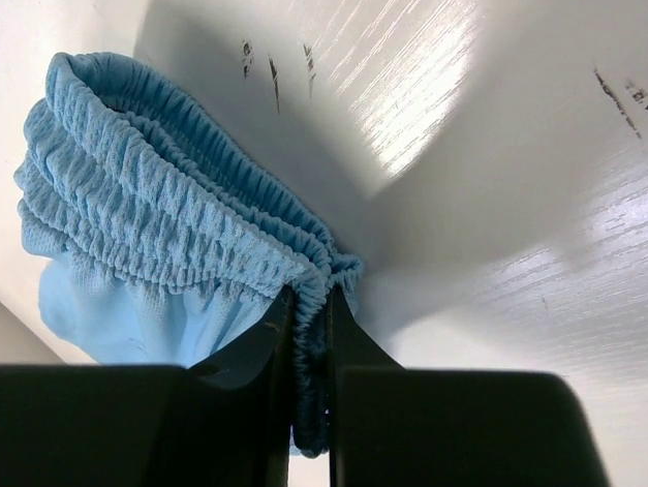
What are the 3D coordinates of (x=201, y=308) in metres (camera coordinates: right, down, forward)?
(-0.049, 0.026, 0.161)

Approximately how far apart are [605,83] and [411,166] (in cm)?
4.8

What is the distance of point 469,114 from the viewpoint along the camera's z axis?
9.6cm

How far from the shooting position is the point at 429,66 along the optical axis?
0.09 m

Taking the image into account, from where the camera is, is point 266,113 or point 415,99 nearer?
point 415,99

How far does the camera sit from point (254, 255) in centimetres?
13.4

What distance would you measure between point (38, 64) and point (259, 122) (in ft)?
0.43

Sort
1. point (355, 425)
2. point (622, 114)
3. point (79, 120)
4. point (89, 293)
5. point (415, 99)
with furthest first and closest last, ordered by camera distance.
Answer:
point (89, 293), point (79, 120), point (415, 99), point (622, 114), point (355, 425)

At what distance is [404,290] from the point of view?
0.469 feet

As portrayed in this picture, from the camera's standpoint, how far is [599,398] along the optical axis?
4.89 inches

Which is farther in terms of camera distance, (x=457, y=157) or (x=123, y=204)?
(x=123, y=204)

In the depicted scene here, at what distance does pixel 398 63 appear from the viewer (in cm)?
9.8

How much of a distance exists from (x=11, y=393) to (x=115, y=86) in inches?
5.02

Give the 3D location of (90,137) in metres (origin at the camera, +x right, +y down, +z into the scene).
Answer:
(-0.074, -0.034, 0.129)

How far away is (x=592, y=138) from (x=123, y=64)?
13.6cm

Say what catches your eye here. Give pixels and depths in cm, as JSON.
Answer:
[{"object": "shorts", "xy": [116, 297], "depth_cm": 18.5}, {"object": "white table", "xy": [507, 152], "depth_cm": 9.6}]

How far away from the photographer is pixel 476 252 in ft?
0.39

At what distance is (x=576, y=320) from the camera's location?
0.370 feet
